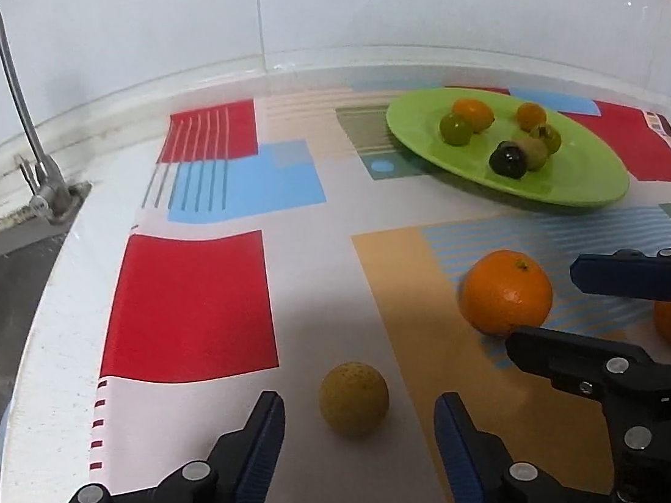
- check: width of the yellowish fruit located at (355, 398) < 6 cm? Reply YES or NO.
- YES
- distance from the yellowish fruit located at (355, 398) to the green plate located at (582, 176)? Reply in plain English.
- The direct distance between the yellowish fruit located at (355, 398) and the green plate located at (582, 176) works out to 26.7 cm.
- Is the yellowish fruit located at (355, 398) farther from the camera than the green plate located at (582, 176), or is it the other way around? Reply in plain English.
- Of the yellowish fruit located at (355, 398) and the green plate located at (582, 176), the one sitting further away is the green plate.
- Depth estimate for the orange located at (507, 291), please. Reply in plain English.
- From where the picture was taken, the orange located at (507, 291) is about 14.6 cm away.
